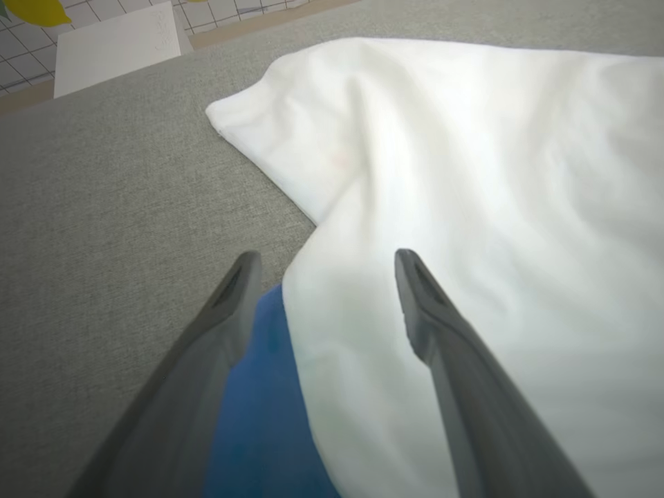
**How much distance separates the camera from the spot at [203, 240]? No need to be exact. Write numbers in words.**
One hundred fifty-four millimetres

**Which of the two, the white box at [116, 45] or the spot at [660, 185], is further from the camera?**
The white box at [116, 45]

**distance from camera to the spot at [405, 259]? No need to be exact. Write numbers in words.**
Ninety-nine millimetres

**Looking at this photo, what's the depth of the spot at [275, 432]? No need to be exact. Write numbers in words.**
One hundred twenty-three millimetres

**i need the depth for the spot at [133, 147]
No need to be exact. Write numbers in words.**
One hundred seventy-nine millimetres

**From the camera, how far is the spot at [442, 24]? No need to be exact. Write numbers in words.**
Two hundred eight millimetres

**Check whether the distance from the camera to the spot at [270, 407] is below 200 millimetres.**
Yes

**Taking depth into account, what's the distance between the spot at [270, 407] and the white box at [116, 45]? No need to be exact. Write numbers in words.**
Six hundred eighty millimetres

